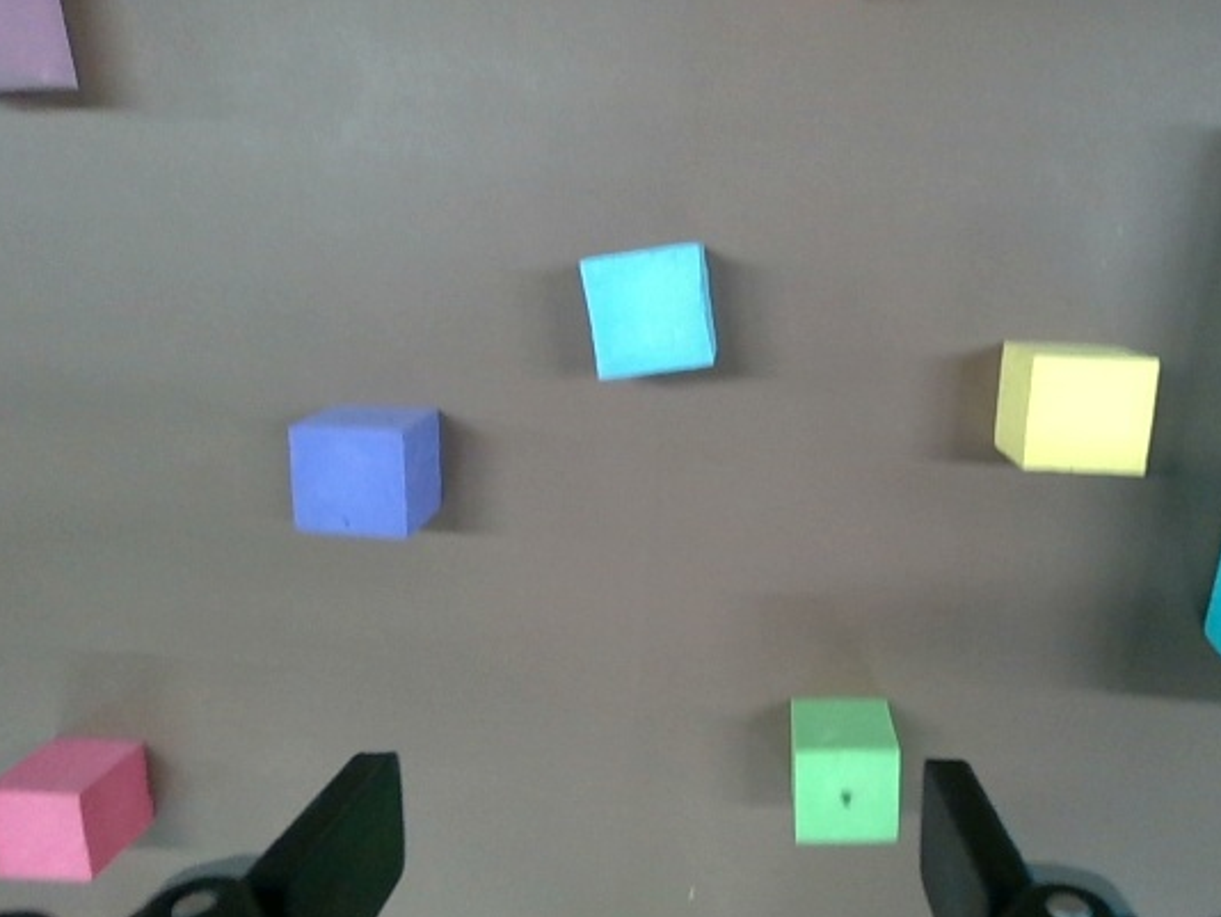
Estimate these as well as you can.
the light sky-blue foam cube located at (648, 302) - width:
6.1 centimeters.
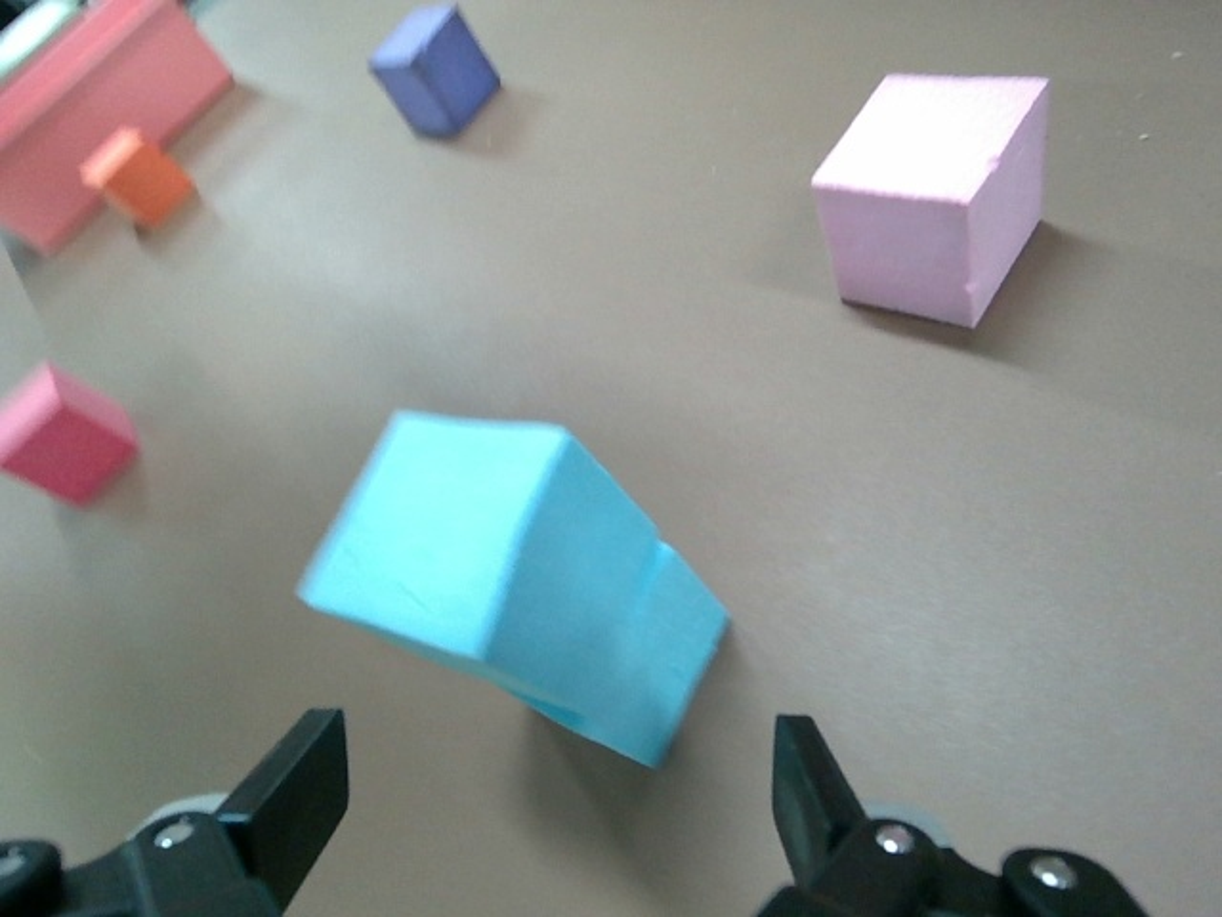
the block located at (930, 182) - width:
9.1 centimeters.
